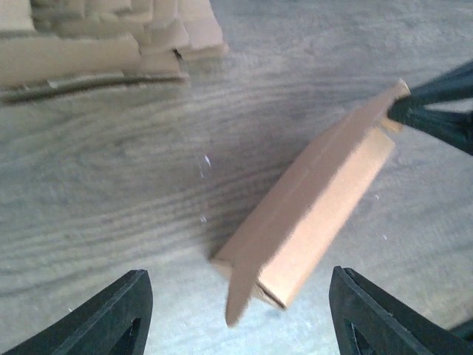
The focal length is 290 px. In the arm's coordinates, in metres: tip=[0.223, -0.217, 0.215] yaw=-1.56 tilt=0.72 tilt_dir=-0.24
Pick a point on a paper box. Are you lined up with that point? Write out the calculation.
Paper box: at (278, 245)
Going straight down, the gripper lands at: (196, 266)
Error right in the picture ≈ 0.038 m
Error up in the picture ≈ 0.015 m
Picture right, in the arm's axes = (cos(yaw), sin(yaw)) = (cos(-1.56), sin(-1.56)) = (0.011, -1.000)
Picture up, in the arm's axes = (-sin(yaw), cos(yaw)) = (1.000, 0.011)
Move = error right × picture right + error up × picture up = 0.038 × (0.011, -1.000) + 0.015 × (1.000, 0.011) = (0.015, -0.038) m
Target = tip + move = (0.223, -0.217) + (0.015, -0.038) = (0.238, -0.255) m
Distance to move = √(0.015² + (-0.038)²) = 0.041 m
Lined up (within 0.02 m)? 0.041 ≥ 0.02, so no
